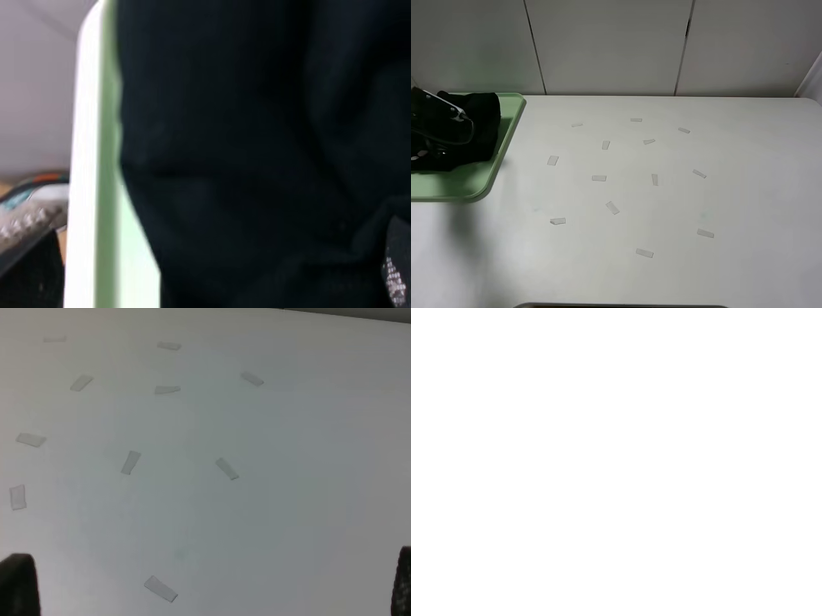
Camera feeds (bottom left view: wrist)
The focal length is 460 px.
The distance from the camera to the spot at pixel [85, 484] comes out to 49 cm.
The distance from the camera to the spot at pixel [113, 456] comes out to 51 cm.
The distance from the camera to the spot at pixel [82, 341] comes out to 66 cm.
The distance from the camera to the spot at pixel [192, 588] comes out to 40 cm.
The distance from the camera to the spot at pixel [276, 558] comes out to 42 cm.
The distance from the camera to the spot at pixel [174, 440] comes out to 52 cm.
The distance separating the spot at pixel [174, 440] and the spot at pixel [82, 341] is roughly 25 cm.
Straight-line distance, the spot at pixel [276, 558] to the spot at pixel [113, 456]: 21 cm.
